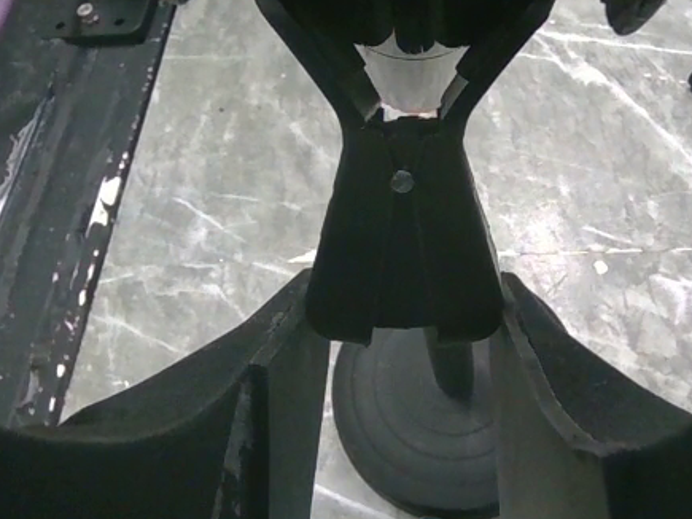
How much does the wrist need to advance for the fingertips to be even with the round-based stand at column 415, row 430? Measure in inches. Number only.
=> 1.3
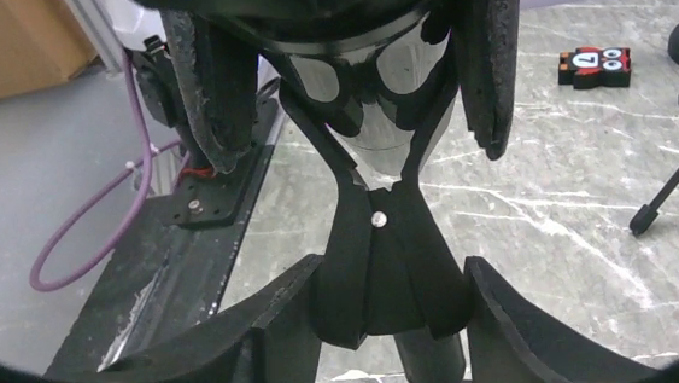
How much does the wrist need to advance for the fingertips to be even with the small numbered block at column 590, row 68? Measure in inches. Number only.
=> 14.1
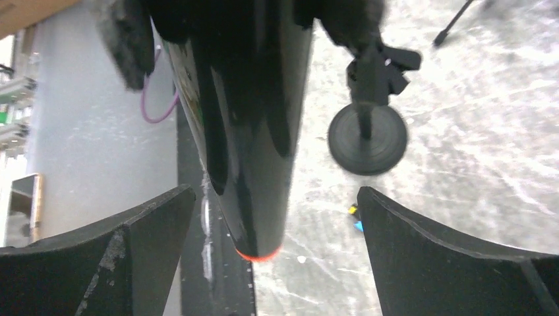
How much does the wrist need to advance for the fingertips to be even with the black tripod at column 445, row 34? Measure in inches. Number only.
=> 12.3
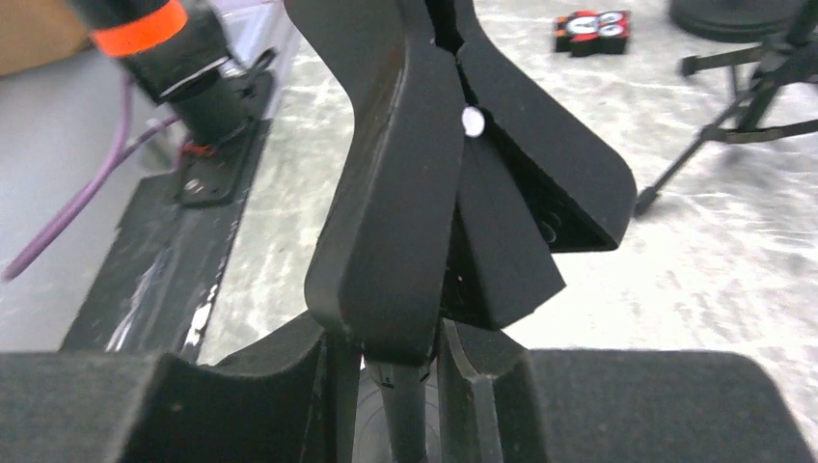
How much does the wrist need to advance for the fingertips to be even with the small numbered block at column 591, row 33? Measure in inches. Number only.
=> 12.8
